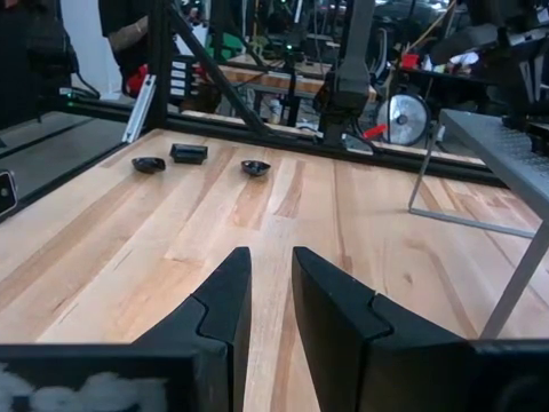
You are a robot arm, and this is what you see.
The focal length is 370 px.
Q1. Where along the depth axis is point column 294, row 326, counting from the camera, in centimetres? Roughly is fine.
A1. That's 32 cm.

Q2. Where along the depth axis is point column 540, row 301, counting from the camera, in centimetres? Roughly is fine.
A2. That's 42 cm.

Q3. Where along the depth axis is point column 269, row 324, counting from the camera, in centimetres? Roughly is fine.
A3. That's 32 cm.

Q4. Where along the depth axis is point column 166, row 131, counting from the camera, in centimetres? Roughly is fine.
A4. That's 75 cm.

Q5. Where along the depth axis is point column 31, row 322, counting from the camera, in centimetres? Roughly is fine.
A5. That's 27 cm.

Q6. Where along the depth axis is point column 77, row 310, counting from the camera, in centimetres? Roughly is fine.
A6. That's 29 cm.

